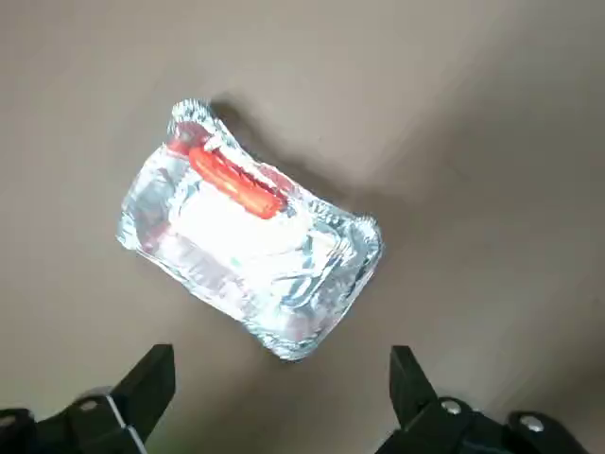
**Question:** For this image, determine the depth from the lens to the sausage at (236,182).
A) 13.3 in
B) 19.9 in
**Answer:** A) 13.3 in

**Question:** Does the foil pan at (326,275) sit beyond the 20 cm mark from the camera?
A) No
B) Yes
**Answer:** B) Yes

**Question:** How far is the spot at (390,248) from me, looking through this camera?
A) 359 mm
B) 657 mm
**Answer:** A) 359 mm

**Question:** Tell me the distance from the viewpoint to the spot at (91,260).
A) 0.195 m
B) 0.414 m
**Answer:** B) 0.414 m

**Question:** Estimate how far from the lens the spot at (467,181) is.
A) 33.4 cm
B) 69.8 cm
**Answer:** A) 33.4 cm

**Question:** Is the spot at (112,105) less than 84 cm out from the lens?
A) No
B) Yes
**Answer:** B) Yes

